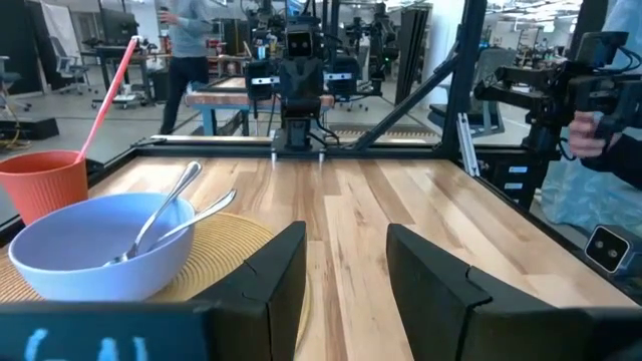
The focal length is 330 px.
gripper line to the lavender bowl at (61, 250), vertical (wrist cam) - Down by 11.9 centimetres.
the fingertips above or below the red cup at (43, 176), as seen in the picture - Below.
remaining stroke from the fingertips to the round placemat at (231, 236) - 29.9 centimetres.
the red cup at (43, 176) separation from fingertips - 40.4 centimetres.
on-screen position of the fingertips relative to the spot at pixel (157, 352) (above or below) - Above.
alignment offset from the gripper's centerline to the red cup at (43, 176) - Left by 32.0 centimetres and down by 5.9 centimetres.
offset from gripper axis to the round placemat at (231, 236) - Left by 13.8 centimetres and down by 16.5 centimetres.
